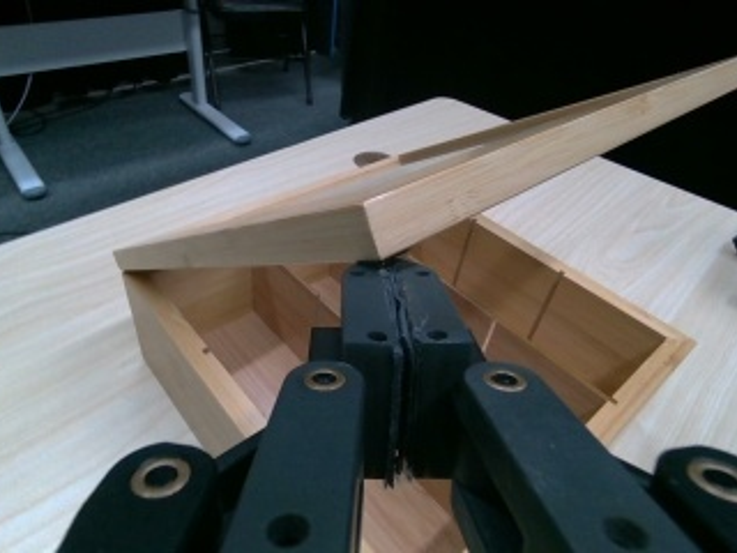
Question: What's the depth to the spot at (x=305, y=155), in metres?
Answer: It's 0.576 metres away.

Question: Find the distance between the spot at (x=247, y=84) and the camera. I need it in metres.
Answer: Depth: 2.575 metres.

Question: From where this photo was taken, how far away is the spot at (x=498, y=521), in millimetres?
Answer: About 70 millimetres.

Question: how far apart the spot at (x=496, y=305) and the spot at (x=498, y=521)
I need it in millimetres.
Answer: Roughly 310 millimetres in a straight line.

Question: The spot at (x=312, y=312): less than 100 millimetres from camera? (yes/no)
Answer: no

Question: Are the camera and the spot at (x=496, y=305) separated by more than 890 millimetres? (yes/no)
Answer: no

